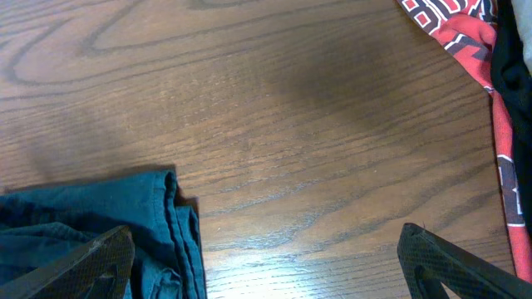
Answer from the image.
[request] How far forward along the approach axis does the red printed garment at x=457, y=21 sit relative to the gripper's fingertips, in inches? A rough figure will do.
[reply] 6 in ahead.
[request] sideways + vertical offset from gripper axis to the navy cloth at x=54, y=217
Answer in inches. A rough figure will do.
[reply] Move 8 in left and 4 in down.
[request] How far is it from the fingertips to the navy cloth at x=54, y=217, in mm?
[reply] About 274 mm.
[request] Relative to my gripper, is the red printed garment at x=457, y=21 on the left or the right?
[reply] Pretty sure it's right.
